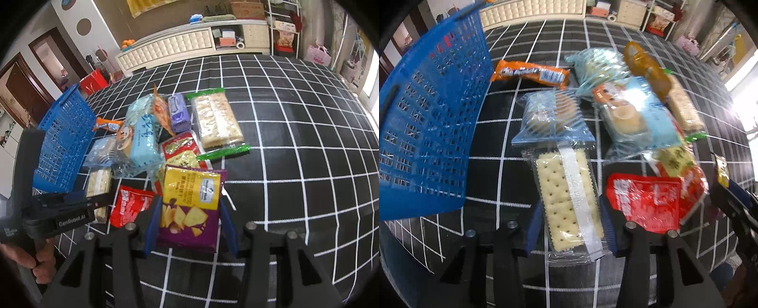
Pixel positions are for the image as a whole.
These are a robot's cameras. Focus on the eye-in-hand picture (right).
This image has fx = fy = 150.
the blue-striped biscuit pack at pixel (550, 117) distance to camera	0.107 m.
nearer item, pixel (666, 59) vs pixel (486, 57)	Pixel (486, 57).
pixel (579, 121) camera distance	0.114 m.
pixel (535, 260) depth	0.105 m.
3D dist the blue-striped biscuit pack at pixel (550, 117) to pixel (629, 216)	0.107 m.
